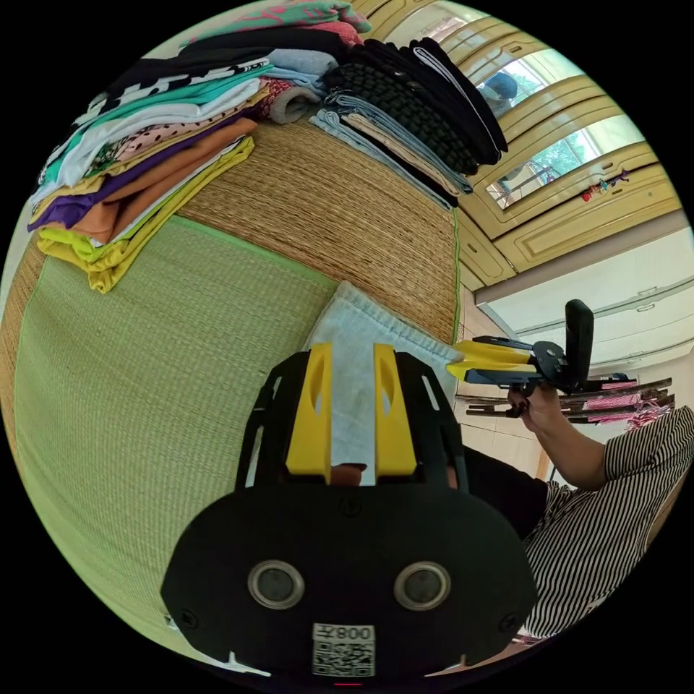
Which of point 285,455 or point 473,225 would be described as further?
point 473,225

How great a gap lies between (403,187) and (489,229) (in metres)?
0.94

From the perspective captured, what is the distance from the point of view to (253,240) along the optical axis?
244 mm

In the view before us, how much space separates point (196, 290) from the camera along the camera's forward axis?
20.4cm

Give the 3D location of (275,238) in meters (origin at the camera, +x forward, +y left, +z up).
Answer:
(0.257, 0.109, 0.167)

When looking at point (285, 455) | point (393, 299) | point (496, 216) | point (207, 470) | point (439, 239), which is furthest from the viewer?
point (496, 216)

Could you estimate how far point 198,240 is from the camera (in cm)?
20.9

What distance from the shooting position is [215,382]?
7.93 inches

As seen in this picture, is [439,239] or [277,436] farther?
[439,239]

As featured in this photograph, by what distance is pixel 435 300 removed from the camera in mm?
360

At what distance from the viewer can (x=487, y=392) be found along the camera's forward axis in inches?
58.07

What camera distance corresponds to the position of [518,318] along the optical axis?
1.48 m

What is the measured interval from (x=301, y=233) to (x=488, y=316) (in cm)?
200.6

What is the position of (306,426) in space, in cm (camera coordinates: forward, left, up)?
(7.4, 1.7, -2.8)

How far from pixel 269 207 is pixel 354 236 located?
0.15m

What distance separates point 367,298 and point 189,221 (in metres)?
0.30

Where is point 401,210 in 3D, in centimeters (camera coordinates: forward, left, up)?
(37.6, -11.4, 31.8)

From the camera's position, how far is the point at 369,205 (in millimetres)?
341

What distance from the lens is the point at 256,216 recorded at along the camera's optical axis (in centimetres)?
24.9

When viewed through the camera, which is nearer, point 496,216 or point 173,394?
point 173,394

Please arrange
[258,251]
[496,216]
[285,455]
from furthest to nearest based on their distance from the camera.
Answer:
[496,216]
[258,251]
[285,455]

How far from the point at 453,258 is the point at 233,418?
528 millimetres

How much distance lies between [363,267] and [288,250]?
0.12 meters
